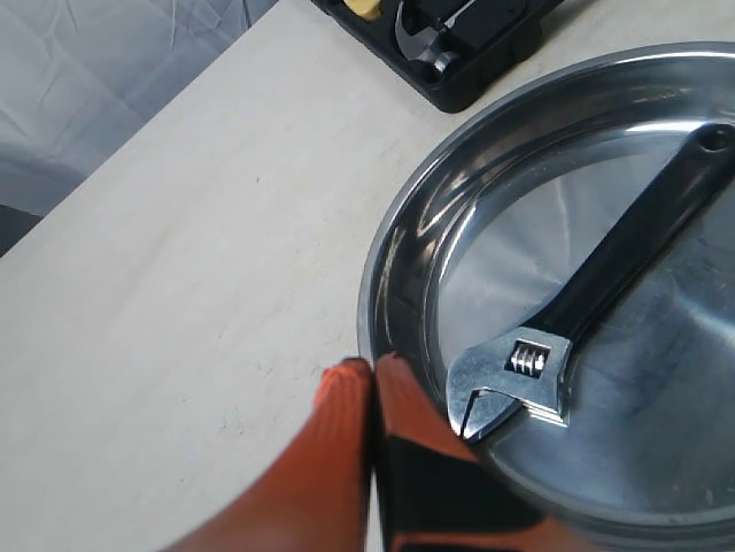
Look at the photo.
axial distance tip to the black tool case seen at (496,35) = 27.8 cm
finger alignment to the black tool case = 8.0 cm right, 7.3 cm up
